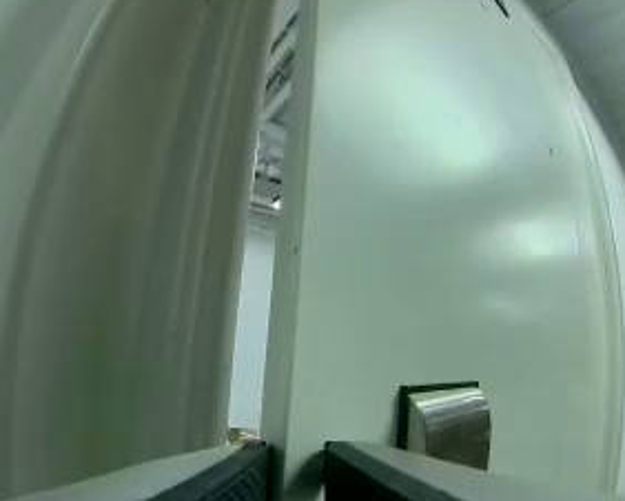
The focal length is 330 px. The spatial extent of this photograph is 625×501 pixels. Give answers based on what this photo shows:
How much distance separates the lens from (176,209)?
152mm

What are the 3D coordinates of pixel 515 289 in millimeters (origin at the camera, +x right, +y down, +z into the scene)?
(142, 25, 216)

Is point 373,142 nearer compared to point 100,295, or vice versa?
point 100,295

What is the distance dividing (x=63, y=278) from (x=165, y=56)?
0.13 metres

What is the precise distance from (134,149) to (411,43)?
0.604 ft

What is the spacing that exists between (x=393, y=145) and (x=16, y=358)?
19.9cm

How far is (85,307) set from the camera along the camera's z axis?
126 millimetres

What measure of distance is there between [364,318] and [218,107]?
0.13 meters

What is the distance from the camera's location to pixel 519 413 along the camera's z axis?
0.651ft

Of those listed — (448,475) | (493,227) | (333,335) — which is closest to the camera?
(448,475)

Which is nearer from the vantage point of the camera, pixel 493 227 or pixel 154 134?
pixel 154 134

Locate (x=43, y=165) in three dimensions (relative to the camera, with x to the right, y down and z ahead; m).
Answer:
(-0.124, -0.043, 0.128)

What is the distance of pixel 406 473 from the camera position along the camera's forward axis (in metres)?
0.08

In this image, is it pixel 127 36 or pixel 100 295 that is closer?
pixel 100 295

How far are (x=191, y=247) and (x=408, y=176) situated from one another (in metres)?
0.11

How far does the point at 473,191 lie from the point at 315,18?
13.5 centimetres

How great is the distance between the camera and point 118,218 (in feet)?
0.46

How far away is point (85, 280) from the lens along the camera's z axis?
128mm

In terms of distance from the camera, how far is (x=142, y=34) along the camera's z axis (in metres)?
0.16

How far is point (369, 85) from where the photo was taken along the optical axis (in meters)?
0.16

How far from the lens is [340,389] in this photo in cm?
11.8

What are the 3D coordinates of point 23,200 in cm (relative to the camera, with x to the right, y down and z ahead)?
(-13.0, -2.6, 12.1)

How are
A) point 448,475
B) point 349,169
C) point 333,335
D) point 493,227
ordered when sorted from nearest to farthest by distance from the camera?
point 448,475
point 333,335
point 349,169
point 493,227
